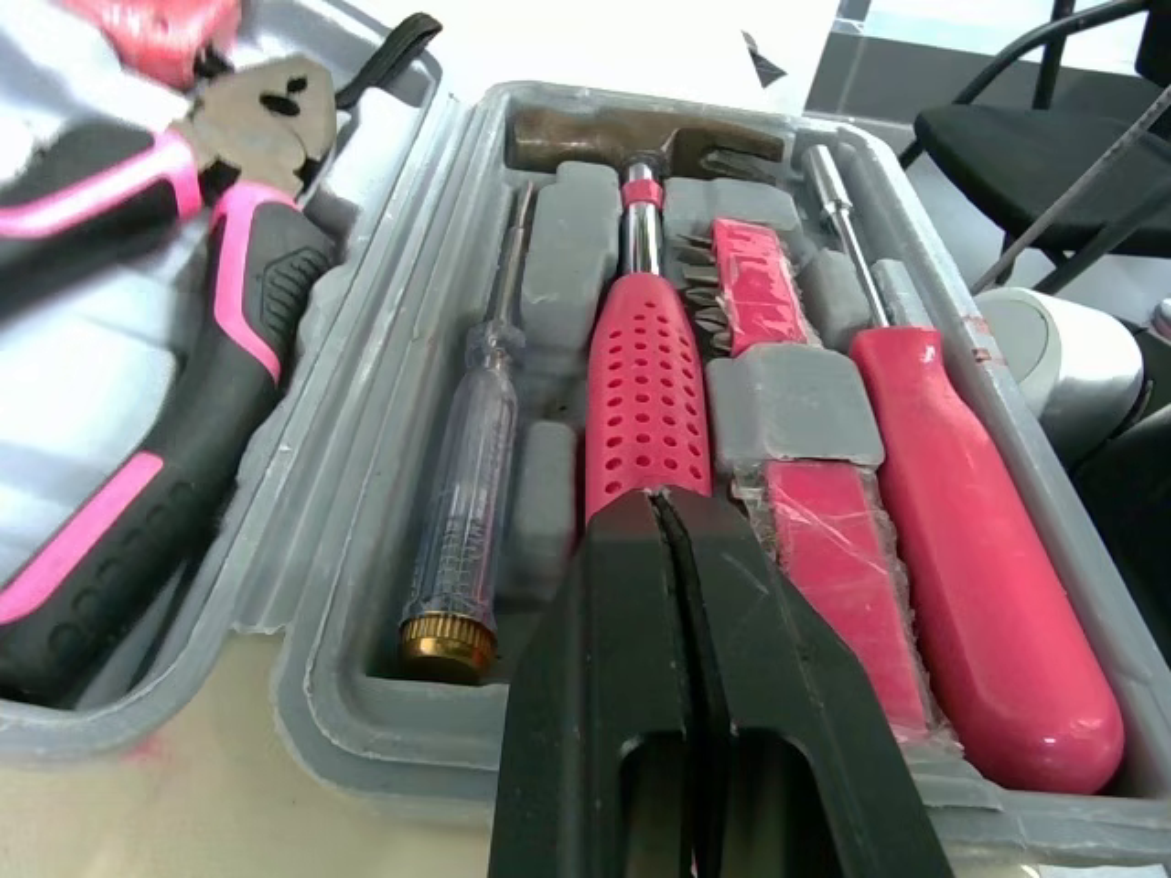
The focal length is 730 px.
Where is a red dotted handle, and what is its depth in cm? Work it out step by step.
Location: (643, 392)
Endpoints: (590, 396), (705, 396)
Apparent size = 705 − 590 = 115 px
Physical size ≈ 2.0 cm
Depth = focal length × physical size ÷ apparent size = 730 × 2.0 ÷ 115 = 12.7 cm
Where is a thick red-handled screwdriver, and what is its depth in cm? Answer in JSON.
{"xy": [972, 531], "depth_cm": 10.7}
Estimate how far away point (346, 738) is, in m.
0.075
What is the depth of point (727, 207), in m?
0.173
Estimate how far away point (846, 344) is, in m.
0.147
